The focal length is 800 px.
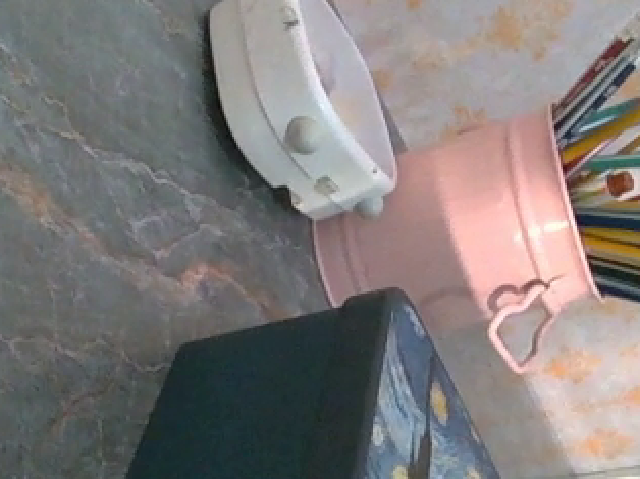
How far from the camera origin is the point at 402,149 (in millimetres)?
581

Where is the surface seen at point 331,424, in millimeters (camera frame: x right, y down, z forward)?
(3, 45, 194)

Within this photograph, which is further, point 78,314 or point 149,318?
point 149,318

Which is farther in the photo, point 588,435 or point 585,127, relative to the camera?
point 588,435

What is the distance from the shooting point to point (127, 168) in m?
0.26

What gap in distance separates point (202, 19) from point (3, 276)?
172 millimetres

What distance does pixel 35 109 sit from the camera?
0.23m

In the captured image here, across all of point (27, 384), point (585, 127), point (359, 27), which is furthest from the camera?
point (359, 27)

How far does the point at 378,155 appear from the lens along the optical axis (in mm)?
351

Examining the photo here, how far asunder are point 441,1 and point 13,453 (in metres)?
0.43

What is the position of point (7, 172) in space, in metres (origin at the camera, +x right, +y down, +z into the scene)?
(-0.083, -0.018, 0.208)

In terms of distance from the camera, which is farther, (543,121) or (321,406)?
(543,121)

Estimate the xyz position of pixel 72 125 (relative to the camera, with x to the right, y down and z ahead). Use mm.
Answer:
(-74, -34, 239)

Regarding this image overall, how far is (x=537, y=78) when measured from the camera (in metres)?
0.56

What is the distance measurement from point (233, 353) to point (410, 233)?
0.14 m

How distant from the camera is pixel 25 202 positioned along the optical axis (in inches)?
8.32

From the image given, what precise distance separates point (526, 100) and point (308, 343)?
0.40 m

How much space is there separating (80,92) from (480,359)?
17.22 inches

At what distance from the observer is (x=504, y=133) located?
1.175 ft

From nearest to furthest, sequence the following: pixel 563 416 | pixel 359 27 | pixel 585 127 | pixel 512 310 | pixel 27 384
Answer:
pixel 27 384
pixel 512 310
pixel 585 127
pixel 359 27
pixel 563 416

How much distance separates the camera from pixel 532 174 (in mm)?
339

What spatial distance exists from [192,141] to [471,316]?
0.15 metres

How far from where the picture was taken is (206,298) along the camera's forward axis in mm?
281
